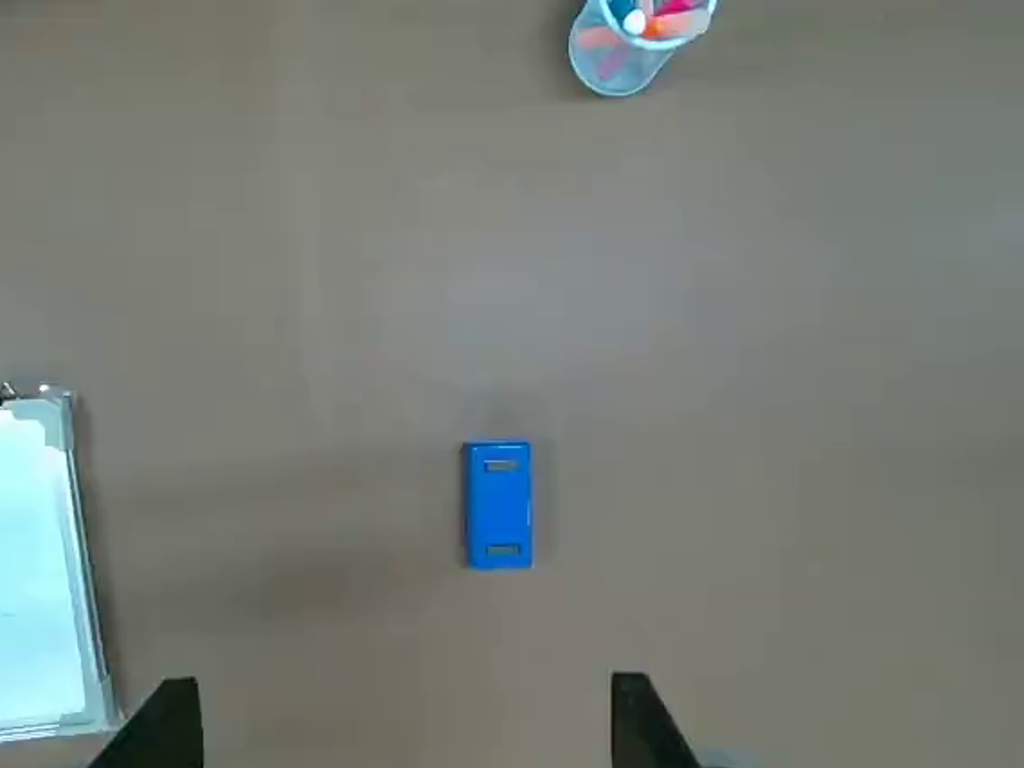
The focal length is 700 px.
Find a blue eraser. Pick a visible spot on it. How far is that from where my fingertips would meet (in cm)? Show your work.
Where the fingertips would meet: at (412, 678), depth ≈ 15.6 cm
Blue eraser: at (501, 506), depth ≈ 59.0 cm
Forward = object depth - fingertip depth = 59.0 - 15.6 = 43.4 cm
Right of the fingertips ≈ 5.1 cm
Down from the fingertips ≈ 0.6 cm
Distance = sqrt(forward^2 + right^2 + down^2) = sqrt(43.4^2 + 5.1^2 + 0.6^2) = 43.7 cm
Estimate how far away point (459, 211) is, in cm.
59.3
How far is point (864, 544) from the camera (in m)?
0.640
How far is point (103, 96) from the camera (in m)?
0.569
